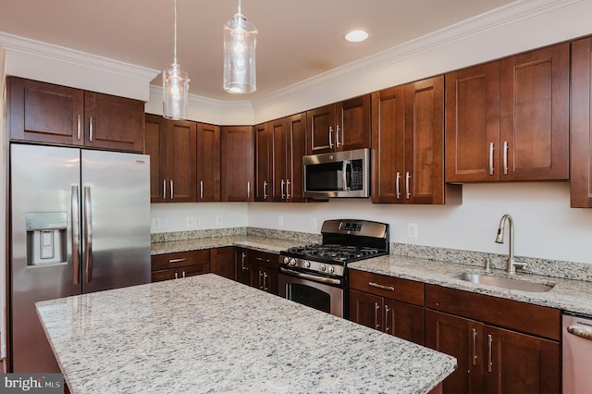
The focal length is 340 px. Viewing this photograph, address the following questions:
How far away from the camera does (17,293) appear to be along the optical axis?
7.86 ft

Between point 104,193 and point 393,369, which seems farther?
point 104,193

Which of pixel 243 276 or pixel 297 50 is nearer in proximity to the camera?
pixel 297 50

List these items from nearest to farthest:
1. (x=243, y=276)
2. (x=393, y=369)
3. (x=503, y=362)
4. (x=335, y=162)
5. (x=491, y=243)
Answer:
1. (x=393, y=369)
2. (x=503, y=362)
3. (x=491, y=243)
4. (x=335, y=162)
5. (x=243, y=276)

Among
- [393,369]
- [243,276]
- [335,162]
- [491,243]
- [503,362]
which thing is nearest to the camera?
[393,369]

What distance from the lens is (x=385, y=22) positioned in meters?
2.28

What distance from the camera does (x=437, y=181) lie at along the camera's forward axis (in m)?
2.40

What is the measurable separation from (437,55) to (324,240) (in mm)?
1941

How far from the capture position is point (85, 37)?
2.49m

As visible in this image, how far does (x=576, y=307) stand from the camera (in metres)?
1.57

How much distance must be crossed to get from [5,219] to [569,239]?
3.76 meters

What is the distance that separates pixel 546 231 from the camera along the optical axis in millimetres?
2146

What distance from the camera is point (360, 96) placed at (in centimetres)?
291

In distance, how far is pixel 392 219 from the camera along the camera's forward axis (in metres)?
3.00

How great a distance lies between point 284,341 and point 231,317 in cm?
32

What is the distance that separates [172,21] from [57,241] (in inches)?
71.6

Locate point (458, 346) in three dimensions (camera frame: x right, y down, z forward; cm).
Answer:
(96, 88, 200)

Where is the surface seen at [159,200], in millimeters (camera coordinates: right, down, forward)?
(-1413, 34, 3508)

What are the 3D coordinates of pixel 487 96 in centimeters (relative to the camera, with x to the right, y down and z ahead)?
(122, -64, 217)

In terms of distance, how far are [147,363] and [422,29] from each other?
254 cm

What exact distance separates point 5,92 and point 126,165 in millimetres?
991

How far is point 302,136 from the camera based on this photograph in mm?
3443

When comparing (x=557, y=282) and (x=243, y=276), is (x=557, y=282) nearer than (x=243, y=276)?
Yes
